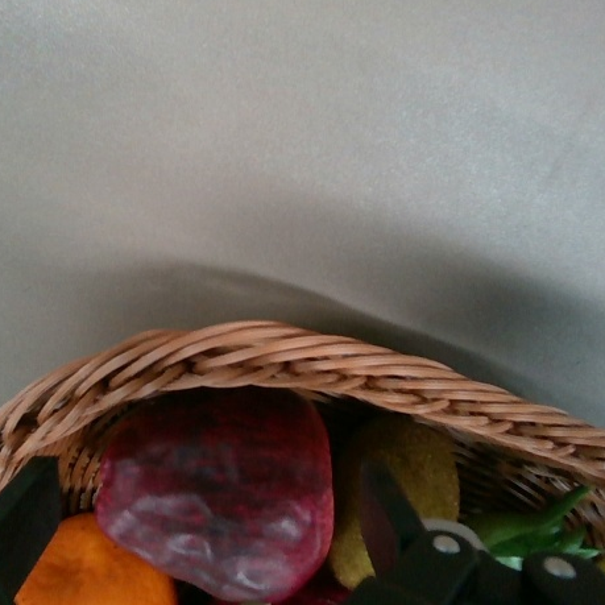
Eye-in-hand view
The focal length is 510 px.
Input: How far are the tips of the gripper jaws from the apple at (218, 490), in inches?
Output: 0.4
